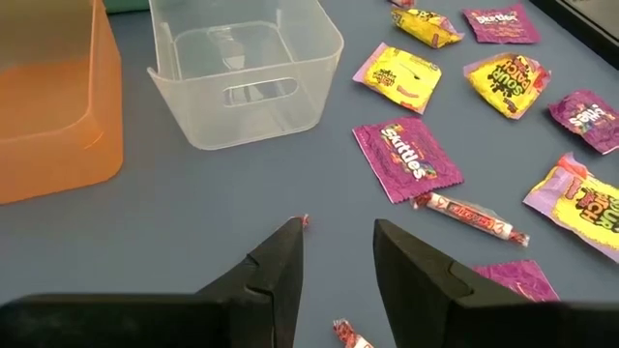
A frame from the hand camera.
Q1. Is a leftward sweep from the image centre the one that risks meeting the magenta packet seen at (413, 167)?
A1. no

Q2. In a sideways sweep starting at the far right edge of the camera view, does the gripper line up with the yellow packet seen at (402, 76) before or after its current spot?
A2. before

